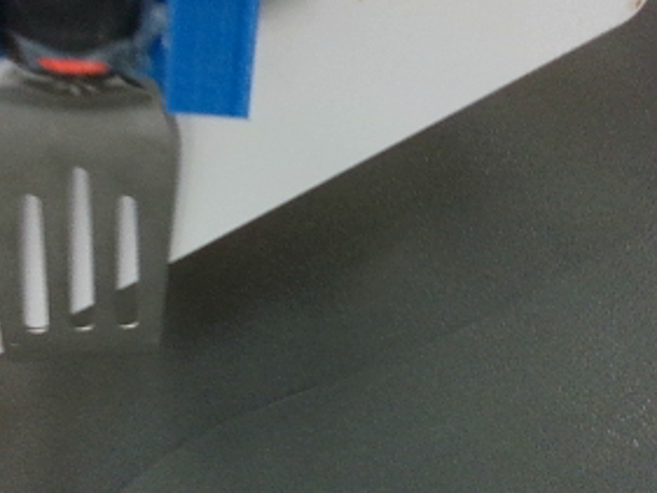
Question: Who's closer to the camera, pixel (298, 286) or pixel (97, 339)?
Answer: Pixel (97, 339) is nearer the lens.

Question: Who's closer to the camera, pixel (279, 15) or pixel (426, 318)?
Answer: Pixel (279, 15) is nearer the lens.

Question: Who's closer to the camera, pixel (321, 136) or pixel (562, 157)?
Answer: Pixel (321, 136) is nearer the lens.

